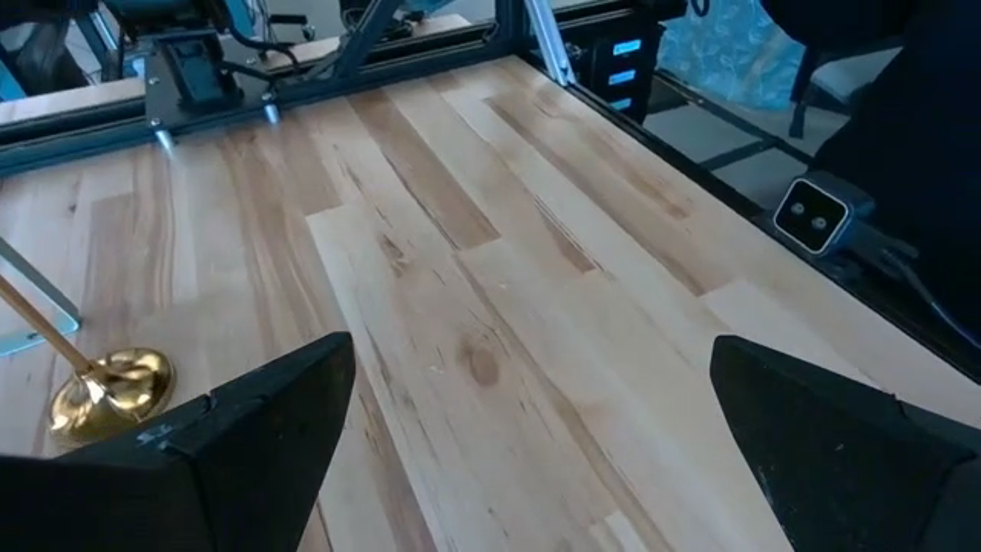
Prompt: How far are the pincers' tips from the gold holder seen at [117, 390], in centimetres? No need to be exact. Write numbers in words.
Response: Thirty centimetres.

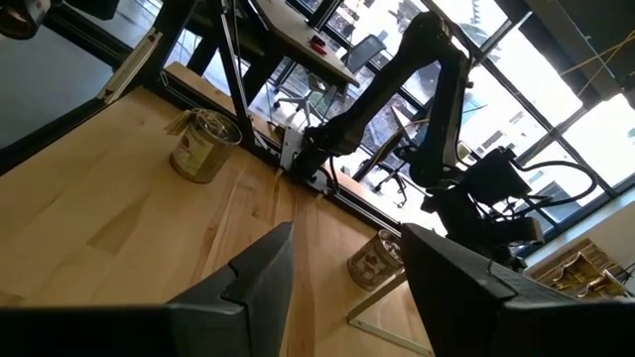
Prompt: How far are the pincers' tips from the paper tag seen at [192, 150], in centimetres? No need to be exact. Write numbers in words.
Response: Forty-two centimetres.

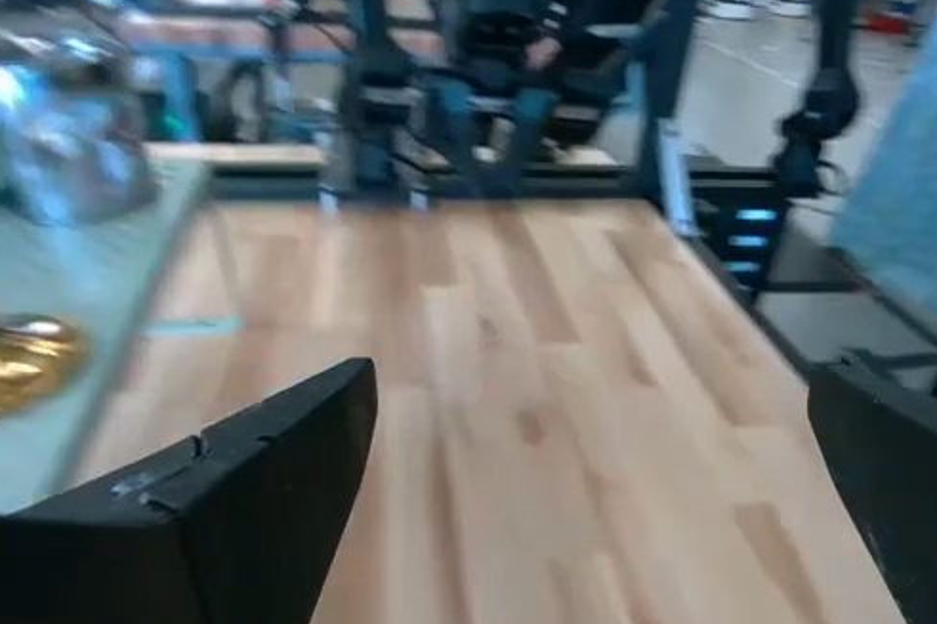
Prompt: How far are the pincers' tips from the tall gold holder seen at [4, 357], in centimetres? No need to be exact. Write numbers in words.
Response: Twenty-six centimetres.

